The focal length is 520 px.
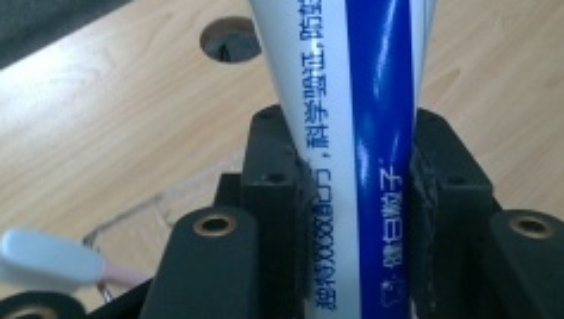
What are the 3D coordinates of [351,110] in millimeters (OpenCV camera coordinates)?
(12, -8, 87)

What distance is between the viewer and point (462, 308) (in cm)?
8.4

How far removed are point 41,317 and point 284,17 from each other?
2.24 inches

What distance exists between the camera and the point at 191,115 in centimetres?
33.9

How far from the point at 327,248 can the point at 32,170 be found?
0.906 ft

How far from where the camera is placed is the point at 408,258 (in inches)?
3.56

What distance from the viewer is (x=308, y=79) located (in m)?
0.087

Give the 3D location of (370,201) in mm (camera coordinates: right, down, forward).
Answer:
(15, 7, 89)

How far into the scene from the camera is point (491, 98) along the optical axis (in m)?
0.349

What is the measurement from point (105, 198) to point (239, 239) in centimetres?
25.3

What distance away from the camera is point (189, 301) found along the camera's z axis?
62mm

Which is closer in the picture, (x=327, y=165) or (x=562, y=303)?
(x=562, y=303)

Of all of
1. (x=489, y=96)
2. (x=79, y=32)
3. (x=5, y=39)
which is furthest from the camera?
(x=5, y=39)

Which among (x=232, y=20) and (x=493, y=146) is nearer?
(x=493, y=146)

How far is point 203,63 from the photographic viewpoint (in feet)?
1.195

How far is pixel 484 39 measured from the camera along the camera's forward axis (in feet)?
1.247

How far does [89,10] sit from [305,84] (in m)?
1.301

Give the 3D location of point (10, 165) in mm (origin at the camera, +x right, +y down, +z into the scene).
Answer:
(-163, 4, 319)

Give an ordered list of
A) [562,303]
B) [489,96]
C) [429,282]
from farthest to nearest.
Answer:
[489,96], [429,282], [562,303]

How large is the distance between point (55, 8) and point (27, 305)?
4.437 ft

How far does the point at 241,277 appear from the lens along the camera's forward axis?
0.216 ft

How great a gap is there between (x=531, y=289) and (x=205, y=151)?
0.275 metres

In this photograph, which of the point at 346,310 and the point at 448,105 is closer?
the point at 346,310
